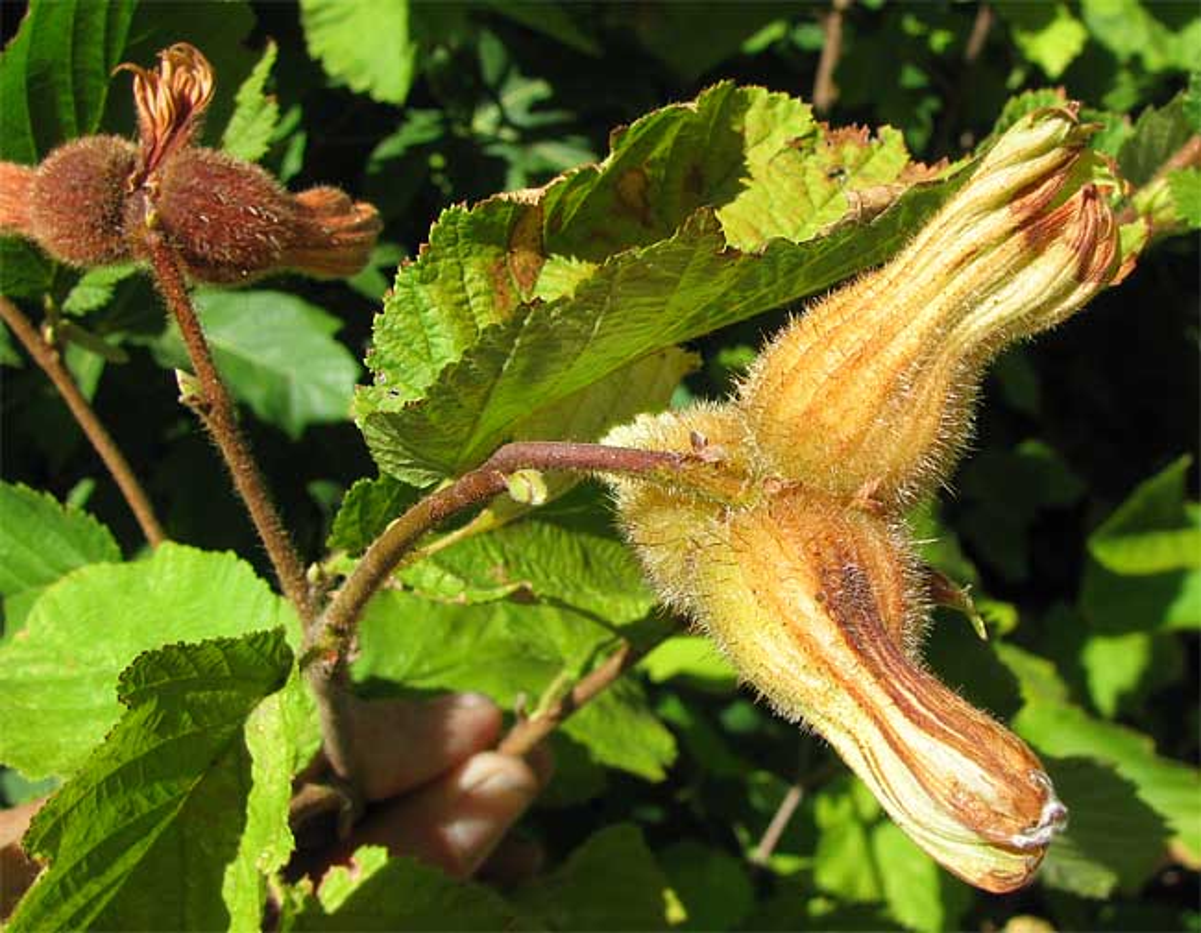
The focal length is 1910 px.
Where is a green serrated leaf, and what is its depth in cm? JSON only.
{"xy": [610, 331], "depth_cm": 24.7}
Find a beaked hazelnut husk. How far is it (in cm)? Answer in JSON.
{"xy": [856, 494], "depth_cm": 24.7}
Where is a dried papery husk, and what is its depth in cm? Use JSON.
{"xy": [934, 324], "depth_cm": 24.4}
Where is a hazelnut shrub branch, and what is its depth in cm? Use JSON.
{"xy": [422, 523], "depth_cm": 26.1}
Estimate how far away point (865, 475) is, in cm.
24.8
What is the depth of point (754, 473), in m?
0.249
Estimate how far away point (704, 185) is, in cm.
27.8
